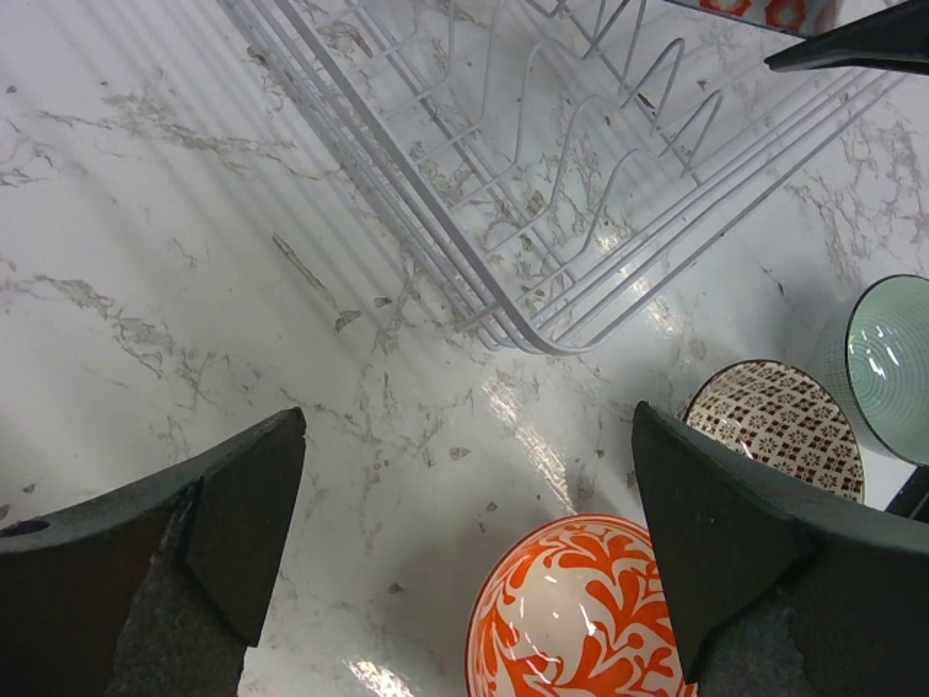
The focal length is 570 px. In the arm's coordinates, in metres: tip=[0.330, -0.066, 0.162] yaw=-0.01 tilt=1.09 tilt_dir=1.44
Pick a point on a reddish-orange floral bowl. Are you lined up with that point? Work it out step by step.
Reddish-orange floral bowl: at (569, 617)
Where the gripper would land if lowered vertically: (402, 443)
Error right in the picture ≈ 0.086 m
Error up in the picture ≈ -0.089 m
Picture right, in the arm's axes = (cos(yaw), sin(yaw)) = (cos(-0.01), sin(-0.01)) = (1.000, -0.010)
Picture up, in the arm's axes = (-sin(yaw), cos(yaw)) = (0.010, 1.000)
Move = error right × picture right + error up × picture up = 0.086 × (1.000, -0.010) + (-0.089) × (0.010, 1.000) = (0.085, -0.090) m
New position = tip + move = (0.330, -0.066) + (0.085, -0.090) = (0.415, -0.156) m
Length of the move = √(0.085² + (-0.090)²) = 0.124 m
Lined up (within 0.02 m)? 0.124 ≥ 0.02, so no
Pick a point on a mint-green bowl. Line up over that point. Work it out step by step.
Mint-green bowl: at (868, 362)
Where the gripper would land if lowered vertically: (402, 443)
Error right in the picture ≈ 0.297 m
Error up in the picture ≈ 0.051 m
Picture right, in the arm's axes = (cos(yaw), sin(yaw)) = (cos(-0.01), sin(-0.01)) = (1.000, -0.010)
Picture up, in the arm's axes = (-sin(yaw), cos(yaw)) = (0.010, 1.000)
Move = error right × picture right + error up × picture up = 0.297 × (1.000, -0.010) + 0.051 × (0.010, 1.000) = (0.298, 0.048) m
New position = tip + move = (0.330, -0.066) + (0.298, 0.048) = (0.628, -0.018) m
Length of the move = √(0.298² + 0.048²) = 0.302 m
Lined up to begin with (within 0.02 m)? 0.302 ≥ 0.02, so no
